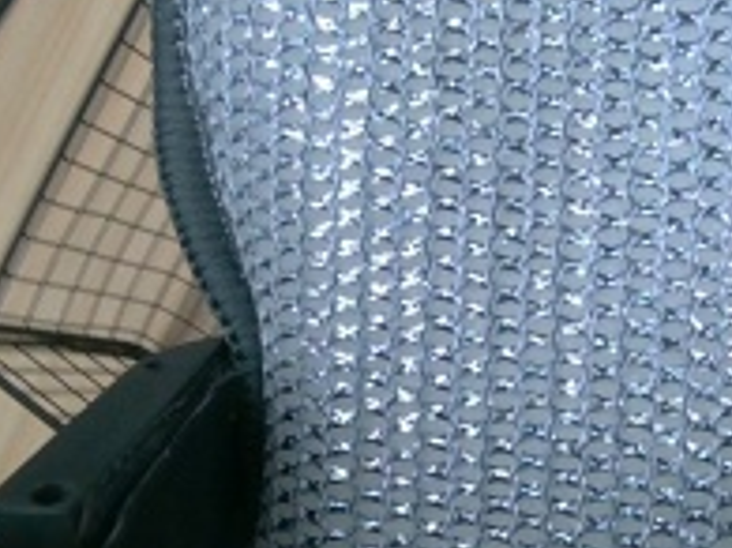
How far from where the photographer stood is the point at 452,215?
0.082 metres

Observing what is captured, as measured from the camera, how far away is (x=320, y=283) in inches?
3.32

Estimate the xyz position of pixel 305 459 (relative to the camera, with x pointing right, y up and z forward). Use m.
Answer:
(-0.006, -0.019, 0.085)

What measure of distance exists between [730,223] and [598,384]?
0.021 metres

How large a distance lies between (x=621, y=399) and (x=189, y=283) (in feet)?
0.881

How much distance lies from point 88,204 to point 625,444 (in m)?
0.314

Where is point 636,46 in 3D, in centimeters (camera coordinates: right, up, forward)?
(2.7, 2.3, 8.0)

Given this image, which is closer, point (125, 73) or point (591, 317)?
point (591, 317)

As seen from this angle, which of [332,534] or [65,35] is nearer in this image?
[332,534]

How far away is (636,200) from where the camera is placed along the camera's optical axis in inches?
3.13

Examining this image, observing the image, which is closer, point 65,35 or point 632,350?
point 632,350

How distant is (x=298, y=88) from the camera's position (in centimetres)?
8.6

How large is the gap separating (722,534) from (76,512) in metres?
0.060

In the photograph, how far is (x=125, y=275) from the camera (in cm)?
34.0

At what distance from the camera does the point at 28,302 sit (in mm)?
336

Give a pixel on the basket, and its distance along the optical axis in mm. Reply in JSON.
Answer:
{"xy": [80, 268], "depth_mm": 344}

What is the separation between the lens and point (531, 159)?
0.081 meters

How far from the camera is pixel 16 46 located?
401 mm
